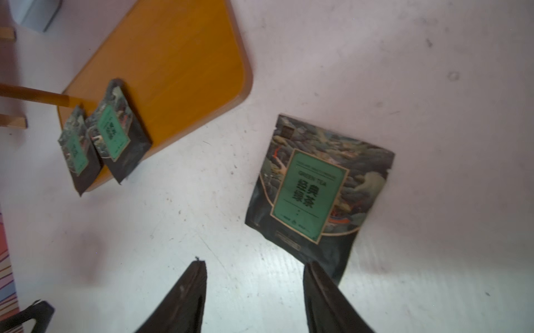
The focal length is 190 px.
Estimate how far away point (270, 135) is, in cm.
14.4
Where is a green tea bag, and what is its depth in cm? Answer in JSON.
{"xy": [84, 164], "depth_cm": 24.0}
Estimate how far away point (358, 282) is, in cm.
12.3
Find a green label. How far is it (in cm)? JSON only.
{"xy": [314, 178], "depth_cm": 12.6}
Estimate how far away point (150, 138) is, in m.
0.190
